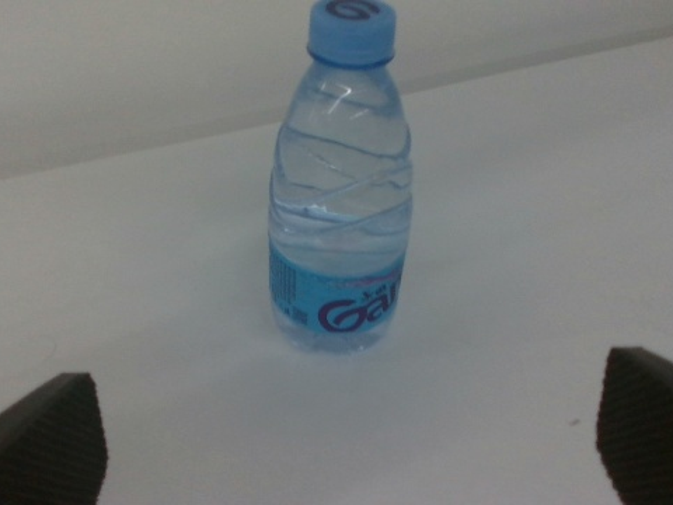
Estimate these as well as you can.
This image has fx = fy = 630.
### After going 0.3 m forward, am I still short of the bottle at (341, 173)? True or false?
false

